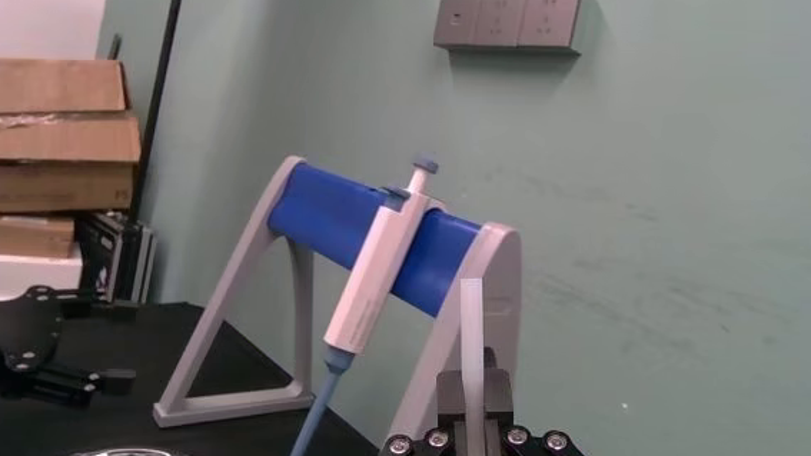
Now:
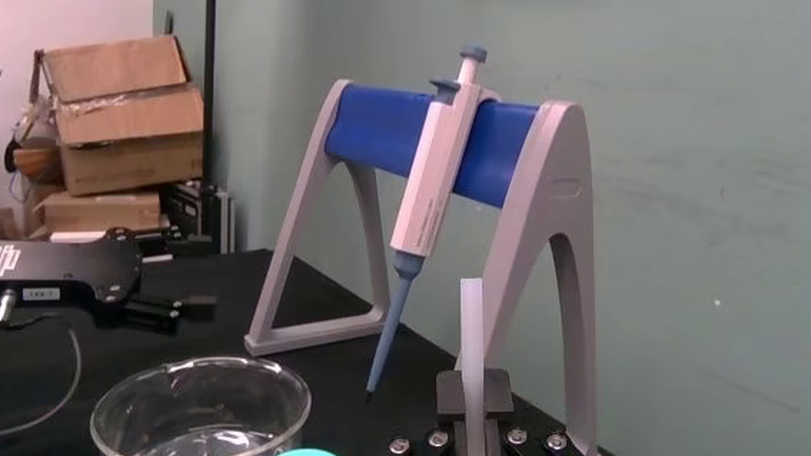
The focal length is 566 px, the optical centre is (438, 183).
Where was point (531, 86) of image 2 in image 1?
[474, 172]
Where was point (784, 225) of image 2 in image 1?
[689, 339]
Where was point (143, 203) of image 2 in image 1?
[56, 230]
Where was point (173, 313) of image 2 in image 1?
[88, 387]
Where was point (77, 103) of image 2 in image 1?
[1, 117]
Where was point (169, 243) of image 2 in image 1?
[94, 306]
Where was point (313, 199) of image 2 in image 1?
[249, 270]
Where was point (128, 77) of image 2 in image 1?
[62, 97]
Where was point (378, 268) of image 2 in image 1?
[303, 341]
